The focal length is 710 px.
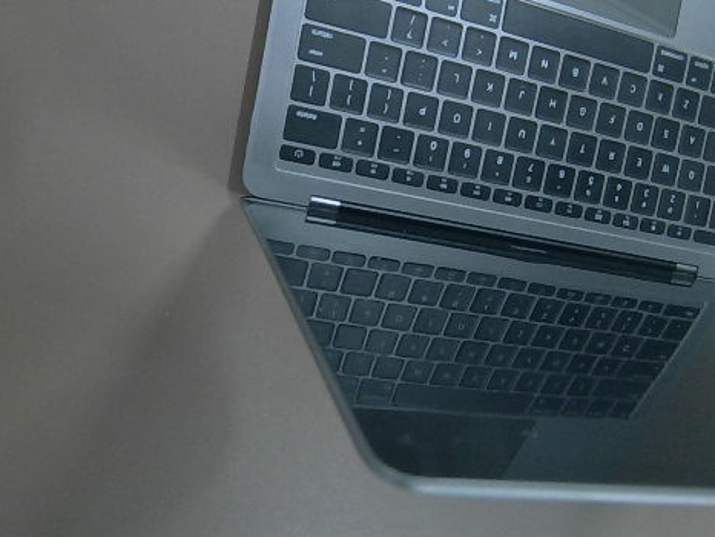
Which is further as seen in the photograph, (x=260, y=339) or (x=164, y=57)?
(x=260, y=339)

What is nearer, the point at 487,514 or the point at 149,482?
the point at 149,482

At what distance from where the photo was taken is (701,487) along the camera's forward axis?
0.550ft

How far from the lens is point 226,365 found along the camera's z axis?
1.128ft

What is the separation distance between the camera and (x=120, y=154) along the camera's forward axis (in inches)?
12.31

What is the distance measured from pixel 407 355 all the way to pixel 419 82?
185 mm

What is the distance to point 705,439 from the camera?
0.640 feet

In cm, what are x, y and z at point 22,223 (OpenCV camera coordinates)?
(-14.5, -2.0, 30.4)

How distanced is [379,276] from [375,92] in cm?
11.3

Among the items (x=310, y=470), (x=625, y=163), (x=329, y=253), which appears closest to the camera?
(x=329, y=253)

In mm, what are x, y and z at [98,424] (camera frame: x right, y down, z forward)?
(-119, 72, 328)

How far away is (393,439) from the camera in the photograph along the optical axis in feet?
0.509

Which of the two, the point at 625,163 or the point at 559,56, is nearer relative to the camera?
the point at 559,56

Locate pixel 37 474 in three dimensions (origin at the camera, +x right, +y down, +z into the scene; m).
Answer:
(-0.145, 0.094, 0.322)

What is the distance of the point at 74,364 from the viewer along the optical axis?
12.61 inches

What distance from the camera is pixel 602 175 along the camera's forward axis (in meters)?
0.389

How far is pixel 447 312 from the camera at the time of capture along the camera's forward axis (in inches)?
9.67

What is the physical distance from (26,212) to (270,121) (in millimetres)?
114

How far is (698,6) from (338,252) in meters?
0.264

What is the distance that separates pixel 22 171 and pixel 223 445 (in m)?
0.158

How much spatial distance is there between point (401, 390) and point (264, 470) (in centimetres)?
20.1

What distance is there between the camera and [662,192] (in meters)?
0.404

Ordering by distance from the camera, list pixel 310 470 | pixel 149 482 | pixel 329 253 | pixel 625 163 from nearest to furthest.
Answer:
pixel 329 253 < pixel 149 482 < pixel 310 470 < pixel 625 163
